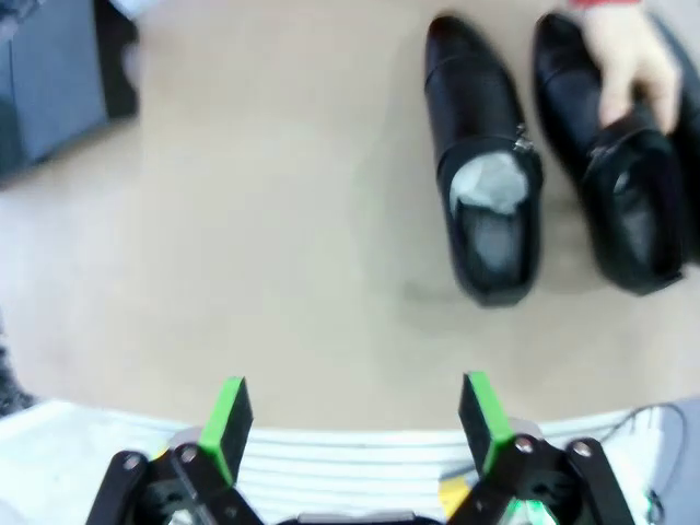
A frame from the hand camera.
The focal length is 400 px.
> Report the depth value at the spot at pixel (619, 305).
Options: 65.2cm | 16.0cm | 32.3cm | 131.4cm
32.3cm
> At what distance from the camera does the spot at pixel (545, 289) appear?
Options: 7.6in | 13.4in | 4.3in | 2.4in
13.4in
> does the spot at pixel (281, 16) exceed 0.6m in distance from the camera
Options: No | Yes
No
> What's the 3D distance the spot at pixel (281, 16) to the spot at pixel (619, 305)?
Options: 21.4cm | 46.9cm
46.9cm
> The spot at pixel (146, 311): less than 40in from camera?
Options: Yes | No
Yes
